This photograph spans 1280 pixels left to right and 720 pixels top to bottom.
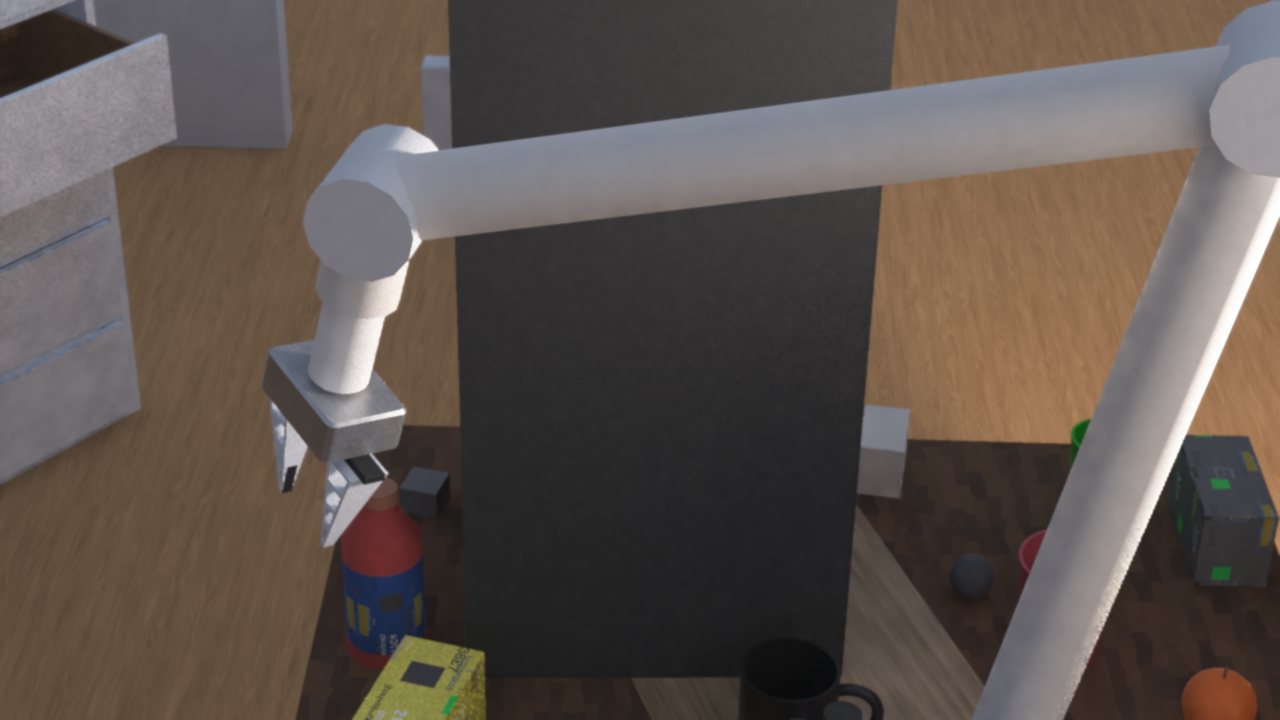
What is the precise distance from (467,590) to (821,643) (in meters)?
0.299

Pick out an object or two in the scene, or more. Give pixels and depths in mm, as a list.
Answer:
- bottle (382, 578): 1897 mm
- block (425, 492): 2118 mm

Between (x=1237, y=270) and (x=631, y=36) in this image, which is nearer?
(x=1237, y=270)

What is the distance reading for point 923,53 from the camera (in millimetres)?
4502

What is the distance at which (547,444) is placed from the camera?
181.5 centimetres

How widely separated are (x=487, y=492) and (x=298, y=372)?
0.364 metres

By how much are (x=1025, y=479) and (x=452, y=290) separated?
1.659 meters

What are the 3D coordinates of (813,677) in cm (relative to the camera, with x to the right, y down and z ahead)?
(14.1, 25.8, 187.7)

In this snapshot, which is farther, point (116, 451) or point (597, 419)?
point (116, 451)

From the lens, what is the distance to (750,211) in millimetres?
1708

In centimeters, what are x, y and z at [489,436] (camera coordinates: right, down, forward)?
(-11.8, 6.0, 181.0)

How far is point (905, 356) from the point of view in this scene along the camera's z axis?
3.558 meters

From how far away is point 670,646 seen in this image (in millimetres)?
1927

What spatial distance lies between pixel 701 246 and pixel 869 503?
0.520m

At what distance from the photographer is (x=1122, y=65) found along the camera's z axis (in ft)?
4.153

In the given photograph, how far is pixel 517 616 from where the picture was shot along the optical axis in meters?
1.906

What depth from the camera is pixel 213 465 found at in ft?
10.755
